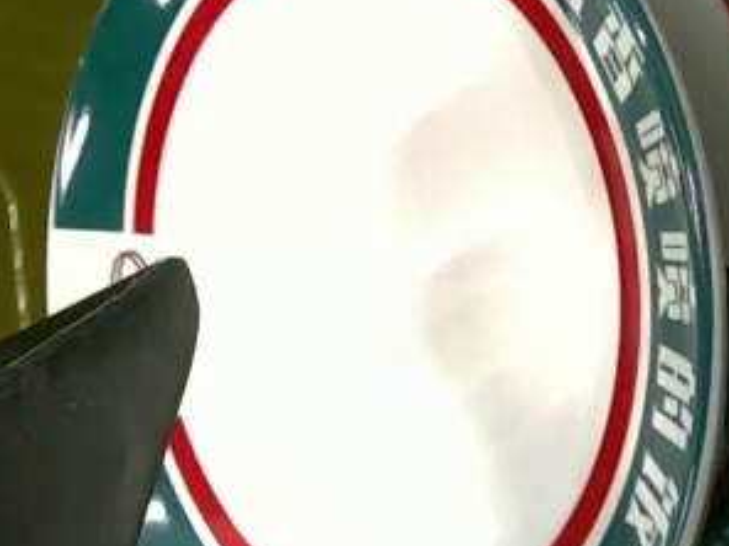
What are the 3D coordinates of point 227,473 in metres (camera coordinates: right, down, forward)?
(-0.031, 0.047, 0.239)

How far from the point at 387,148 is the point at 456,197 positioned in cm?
2.1

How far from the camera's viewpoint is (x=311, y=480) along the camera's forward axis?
22.3cm

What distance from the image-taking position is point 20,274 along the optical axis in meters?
0.37

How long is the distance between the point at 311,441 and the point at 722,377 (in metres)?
0.11

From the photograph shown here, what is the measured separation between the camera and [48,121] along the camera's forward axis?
0.38m

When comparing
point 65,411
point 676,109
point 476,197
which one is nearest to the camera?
point 65,411

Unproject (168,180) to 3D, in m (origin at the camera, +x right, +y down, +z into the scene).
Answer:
(-0.049, -0.024, 0.253)

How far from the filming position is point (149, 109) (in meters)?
0.25

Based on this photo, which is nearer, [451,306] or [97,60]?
[451,306]

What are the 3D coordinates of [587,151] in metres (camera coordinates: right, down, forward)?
(0.039, -0.021, 0.163)

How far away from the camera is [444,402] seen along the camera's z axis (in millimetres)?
197

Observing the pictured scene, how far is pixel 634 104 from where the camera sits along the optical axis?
14.7cm

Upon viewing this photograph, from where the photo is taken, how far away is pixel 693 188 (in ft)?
0.46

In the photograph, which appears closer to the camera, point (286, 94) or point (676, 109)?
point (676, 109)

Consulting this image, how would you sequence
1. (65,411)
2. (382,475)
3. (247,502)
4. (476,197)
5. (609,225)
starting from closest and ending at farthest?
(65,411) < (609,225) < (476,197) < (382,475) < (247,502)

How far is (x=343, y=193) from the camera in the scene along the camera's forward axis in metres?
0.21

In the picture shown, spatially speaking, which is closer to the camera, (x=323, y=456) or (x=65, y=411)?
(x=65, y=411)

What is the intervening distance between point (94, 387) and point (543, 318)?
86 millimetres

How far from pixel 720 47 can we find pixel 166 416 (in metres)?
0.11

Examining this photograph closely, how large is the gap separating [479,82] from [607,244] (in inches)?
1.64

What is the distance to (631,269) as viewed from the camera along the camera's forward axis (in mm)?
156

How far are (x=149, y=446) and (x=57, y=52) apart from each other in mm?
268
